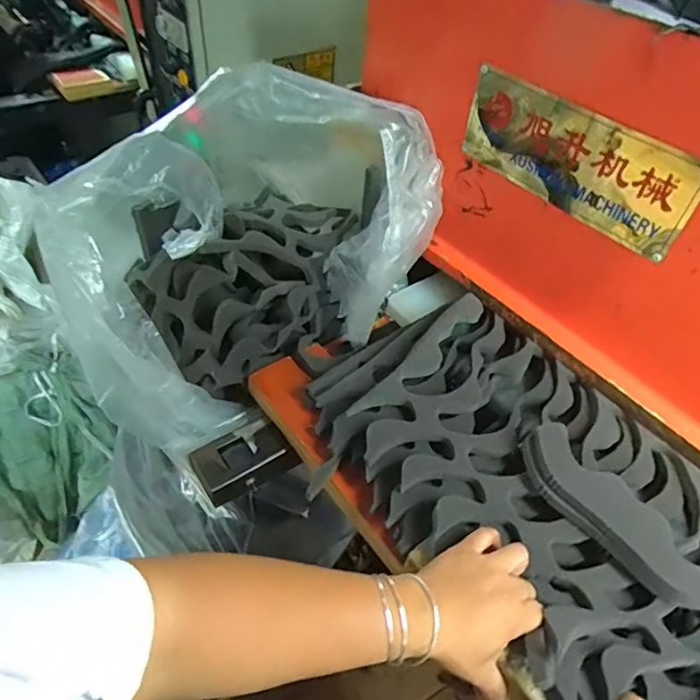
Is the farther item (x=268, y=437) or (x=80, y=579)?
(x=268, y=437)

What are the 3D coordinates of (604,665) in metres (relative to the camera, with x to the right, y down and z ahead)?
(0.207, 0.257, 0.422)

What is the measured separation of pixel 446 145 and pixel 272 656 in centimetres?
80.6

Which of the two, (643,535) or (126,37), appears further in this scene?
(126,37)

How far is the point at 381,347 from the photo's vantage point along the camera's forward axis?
0.67 meters

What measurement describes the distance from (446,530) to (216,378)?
0.34 meters

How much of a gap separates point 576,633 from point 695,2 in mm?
576

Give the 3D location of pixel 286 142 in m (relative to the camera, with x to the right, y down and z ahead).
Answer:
(-0.094, -0.307, 0.768)

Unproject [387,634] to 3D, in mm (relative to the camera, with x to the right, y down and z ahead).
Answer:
(28, 213, 388)

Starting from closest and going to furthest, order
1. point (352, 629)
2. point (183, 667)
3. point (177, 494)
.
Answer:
point (183, 667) → point (352, 629) → point (177, 494)

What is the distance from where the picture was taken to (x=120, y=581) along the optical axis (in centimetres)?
31.8

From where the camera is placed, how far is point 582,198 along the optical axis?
0.55 meters

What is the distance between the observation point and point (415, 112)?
680 millimetres

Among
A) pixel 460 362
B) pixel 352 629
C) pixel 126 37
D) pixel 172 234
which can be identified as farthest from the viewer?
pixel 126 37

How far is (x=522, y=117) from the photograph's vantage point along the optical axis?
0.57 m

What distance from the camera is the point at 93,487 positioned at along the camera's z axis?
1.26 m

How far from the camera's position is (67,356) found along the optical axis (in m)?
1.11

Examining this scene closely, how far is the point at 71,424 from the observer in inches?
46.20

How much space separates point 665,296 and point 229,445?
51.6 cm

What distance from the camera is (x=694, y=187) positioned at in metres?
0.47

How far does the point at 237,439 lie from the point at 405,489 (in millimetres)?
229

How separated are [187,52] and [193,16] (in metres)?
0.06

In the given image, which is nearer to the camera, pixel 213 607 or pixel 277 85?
pixel 213 607
